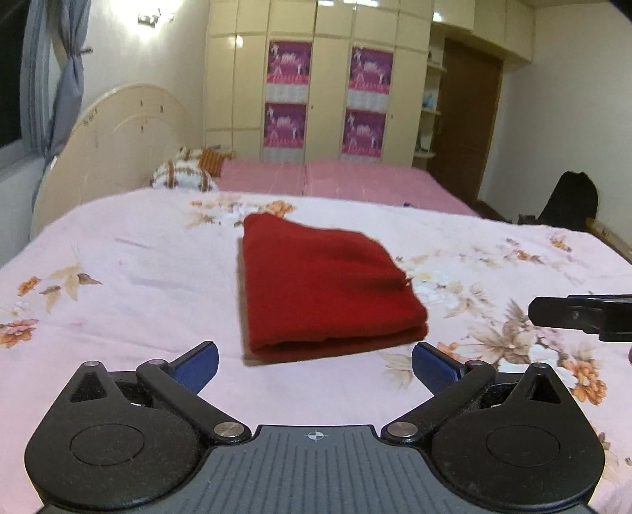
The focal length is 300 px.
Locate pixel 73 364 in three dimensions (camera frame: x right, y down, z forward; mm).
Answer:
(-308, 109, 266)

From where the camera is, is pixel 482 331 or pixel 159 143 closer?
pixel 482 331

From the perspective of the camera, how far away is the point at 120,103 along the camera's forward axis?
1056 mm

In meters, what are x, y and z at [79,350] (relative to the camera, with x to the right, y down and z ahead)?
(-0.312, 0.095, 0.285)

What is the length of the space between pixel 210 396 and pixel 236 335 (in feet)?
0.313

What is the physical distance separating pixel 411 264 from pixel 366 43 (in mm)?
2544

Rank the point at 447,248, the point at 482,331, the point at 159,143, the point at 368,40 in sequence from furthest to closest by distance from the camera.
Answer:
the point at 368,40 → the point at 159,143 → the point at 447,248 → the point at 482,331

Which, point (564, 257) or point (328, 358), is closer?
point (328, 358)

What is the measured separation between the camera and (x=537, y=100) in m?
2.082

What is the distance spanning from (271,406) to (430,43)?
11.565 ft

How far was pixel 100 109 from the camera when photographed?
3.010 feet

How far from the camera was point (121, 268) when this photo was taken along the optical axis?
1.451 ft

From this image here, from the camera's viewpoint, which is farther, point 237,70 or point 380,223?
point 237,70

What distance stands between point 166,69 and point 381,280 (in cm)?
210.7

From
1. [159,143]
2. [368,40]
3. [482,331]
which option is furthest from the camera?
[368,40]

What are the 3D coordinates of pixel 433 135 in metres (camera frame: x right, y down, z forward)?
(1.305, -1.628, 2.943)

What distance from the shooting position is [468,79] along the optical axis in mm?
2519

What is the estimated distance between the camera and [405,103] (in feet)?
7.789

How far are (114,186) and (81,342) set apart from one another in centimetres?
128.0

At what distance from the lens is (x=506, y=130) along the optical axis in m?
2.754

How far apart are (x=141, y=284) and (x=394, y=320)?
15.21 inches

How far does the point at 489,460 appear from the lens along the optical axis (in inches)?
1.94

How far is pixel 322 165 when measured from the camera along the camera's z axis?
6.618ft
